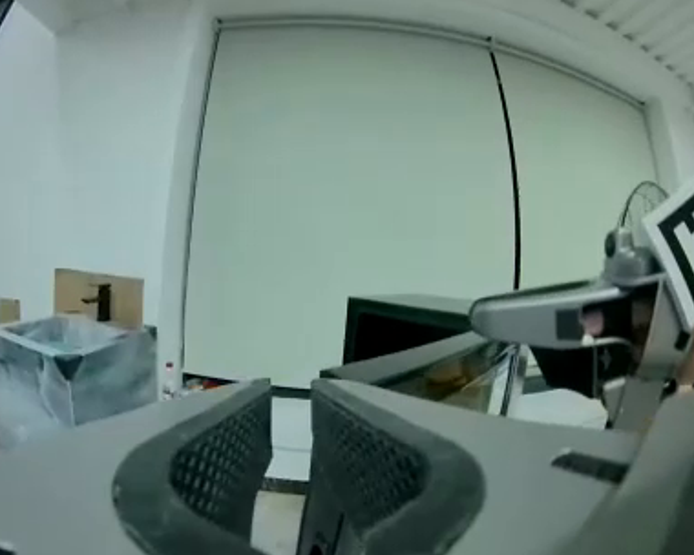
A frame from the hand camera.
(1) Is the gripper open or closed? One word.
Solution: Open
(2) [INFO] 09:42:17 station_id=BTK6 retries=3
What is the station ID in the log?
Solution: The station ID is BTK6.
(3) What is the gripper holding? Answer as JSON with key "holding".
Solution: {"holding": null}
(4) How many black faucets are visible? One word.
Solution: One
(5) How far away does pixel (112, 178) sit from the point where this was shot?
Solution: Around 1.00 m.
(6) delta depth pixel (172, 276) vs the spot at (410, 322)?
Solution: Around 0.54 m.
